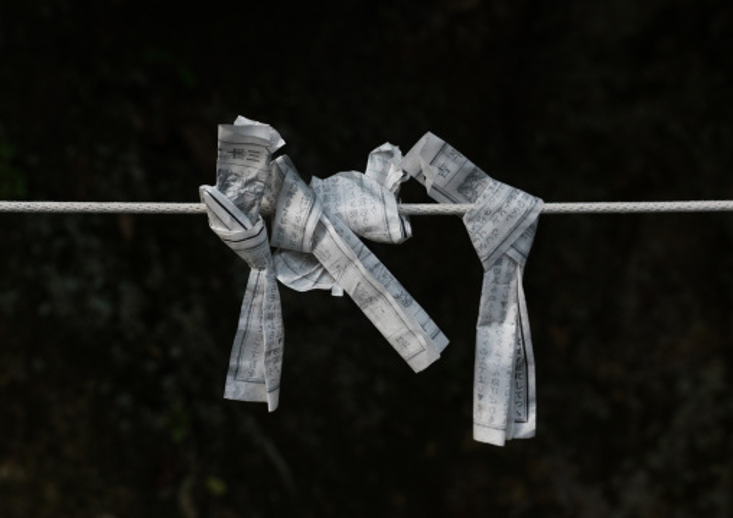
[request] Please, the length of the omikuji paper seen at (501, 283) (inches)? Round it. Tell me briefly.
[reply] About 4 in.
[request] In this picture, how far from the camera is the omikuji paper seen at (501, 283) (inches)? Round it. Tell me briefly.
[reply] 16 in or so.
